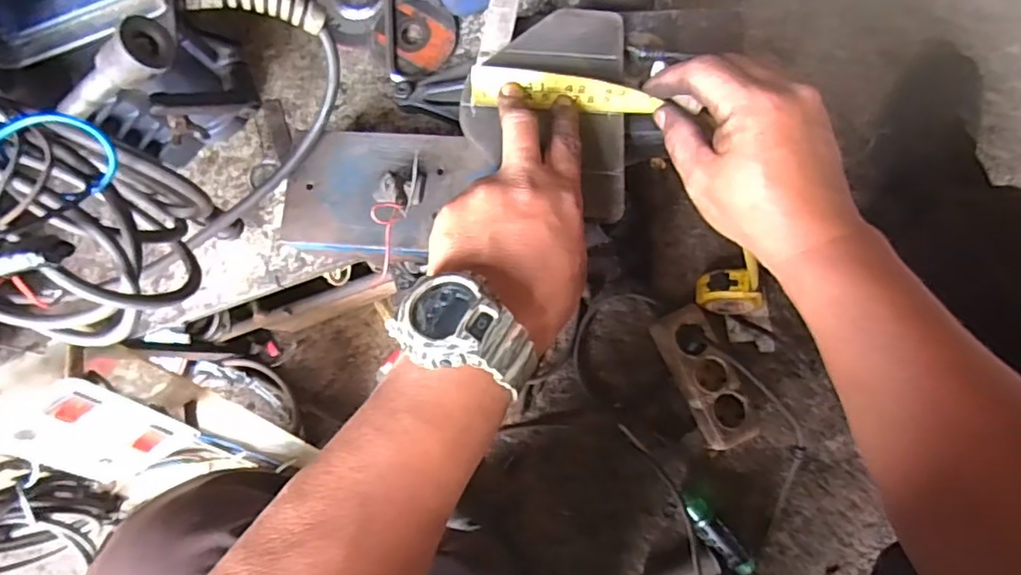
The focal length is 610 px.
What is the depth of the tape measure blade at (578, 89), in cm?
39.6
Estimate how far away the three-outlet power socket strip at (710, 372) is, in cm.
70.2
